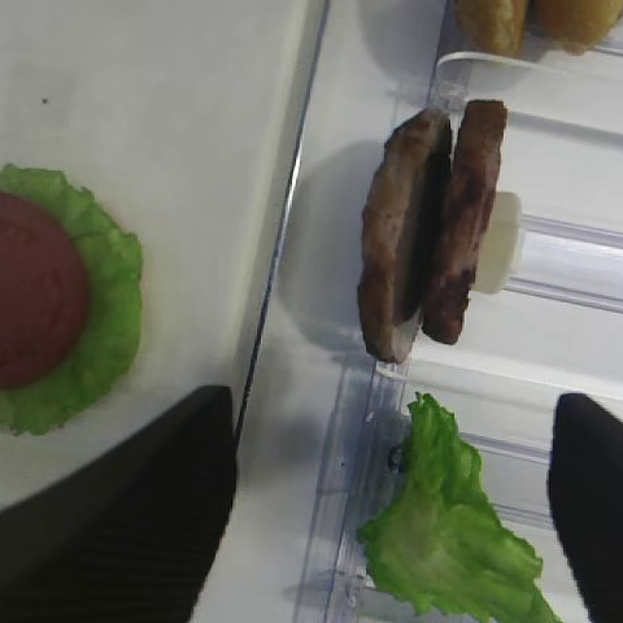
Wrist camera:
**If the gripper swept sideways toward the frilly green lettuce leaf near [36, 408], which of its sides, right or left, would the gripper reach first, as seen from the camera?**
right

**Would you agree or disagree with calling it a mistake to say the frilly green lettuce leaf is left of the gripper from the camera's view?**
disagree

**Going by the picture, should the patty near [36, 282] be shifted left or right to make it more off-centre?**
left

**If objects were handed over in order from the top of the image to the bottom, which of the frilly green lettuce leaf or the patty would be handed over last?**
the frilly green lettuce leaf

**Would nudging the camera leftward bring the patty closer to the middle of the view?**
yes

